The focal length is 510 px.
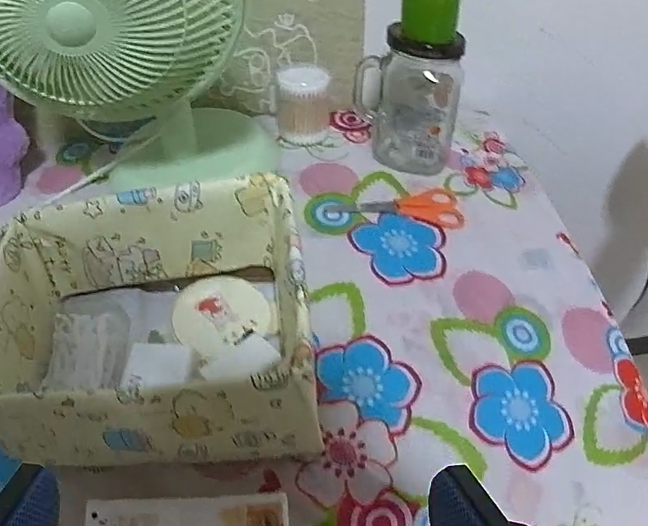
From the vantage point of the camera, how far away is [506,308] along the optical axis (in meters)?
0.390

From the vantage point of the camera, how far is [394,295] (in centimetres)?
39.5

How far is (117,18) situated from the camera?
27.5 centimetres

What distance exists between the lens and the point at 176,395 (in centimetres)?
22.2

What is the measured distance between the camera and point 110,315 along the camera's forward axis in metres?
0.338

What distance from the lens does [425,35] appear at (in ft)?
1.334

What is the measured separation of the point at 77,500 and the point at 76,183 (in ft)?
1.148

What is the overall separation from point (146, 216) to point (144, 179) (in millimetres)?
154

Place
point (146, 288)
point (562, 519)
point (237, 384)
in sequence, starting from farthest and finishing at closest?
point (146, 288), point (562, 519), point (237, 384)

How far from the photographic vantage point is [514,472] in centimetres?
29.5

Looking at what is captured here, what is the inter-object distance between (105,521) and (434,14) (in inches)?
17.58

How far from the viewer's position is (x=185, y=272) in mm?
365

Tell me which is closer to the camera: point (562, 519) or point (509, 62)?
point (562, 519)

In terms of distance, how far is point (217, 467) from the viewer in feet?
0.956

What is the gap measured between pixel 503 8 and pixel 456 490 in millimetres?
589

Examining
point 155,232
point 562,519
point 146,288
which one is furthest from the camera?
point 146,288

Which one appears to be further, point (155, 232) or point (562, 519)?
point (155, 232)

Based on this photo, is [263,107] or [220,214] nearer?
[220,214]

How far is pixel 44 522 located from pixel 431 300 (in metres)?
0.338

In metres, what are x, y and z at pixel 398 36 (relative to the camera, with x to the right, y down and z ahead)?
(0.071, -0.202, 0.418)

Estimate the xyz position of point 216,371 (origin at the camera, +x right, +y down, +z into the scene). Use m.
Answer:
(-0.063, 0.064, 0.289)

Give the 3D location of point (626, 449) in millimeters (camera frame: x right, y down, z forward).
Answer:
(227, 124, 306)

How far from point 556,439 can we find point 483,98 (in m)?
0.453
